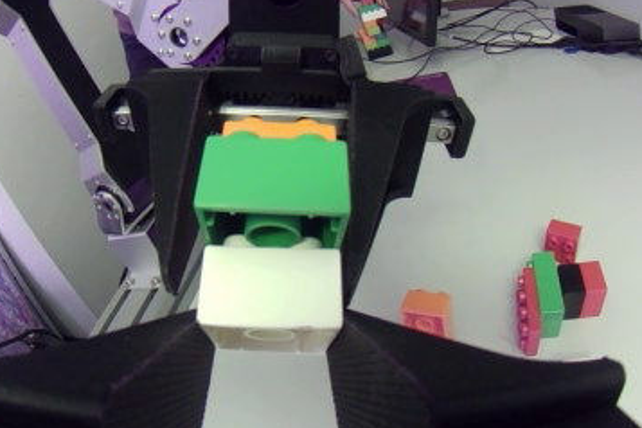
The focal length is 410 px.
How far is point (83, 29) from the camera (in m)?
1.44
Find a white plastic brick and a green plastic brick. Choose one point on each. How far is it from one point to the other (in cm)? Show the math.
White plastic brick: pixel (268, 294), depth ≈ 9.6 cm
Green plastic brick: pixel (268, 191), depth ≈ 9.5 cm
Offset across the image ≈ 2.4 cm
Depth offset = 9.6 − 9.5 = 0.1 cm
Straight-line distance = √(offset across the image² + depth offset²) = √(2.4² + 0.1²) = 2.4 cm
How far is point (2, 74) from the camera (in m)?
1.09
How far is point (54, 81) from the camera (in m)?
0.33
